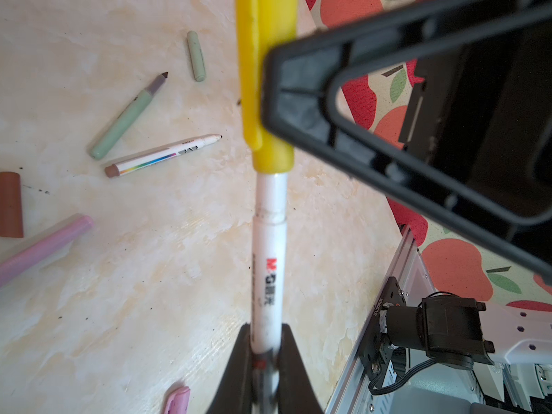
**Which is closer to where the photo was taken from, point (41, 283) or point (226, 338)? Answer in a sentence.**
That's point (41, 283).

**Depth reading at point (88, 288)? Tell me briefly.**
Around 16.8 centimetres.

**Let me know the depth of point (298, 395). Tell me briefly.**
Looks like 6.2 centimetres.

